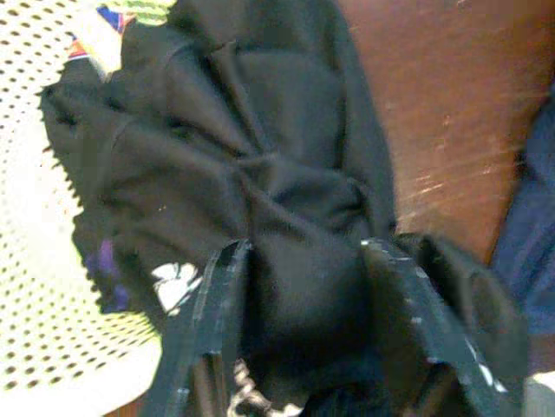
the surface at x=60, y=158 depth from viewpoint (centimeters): 20
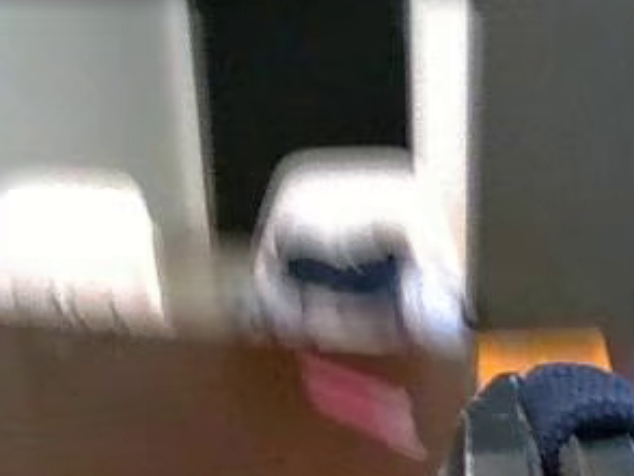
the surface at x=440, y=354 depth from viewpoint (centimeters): 89
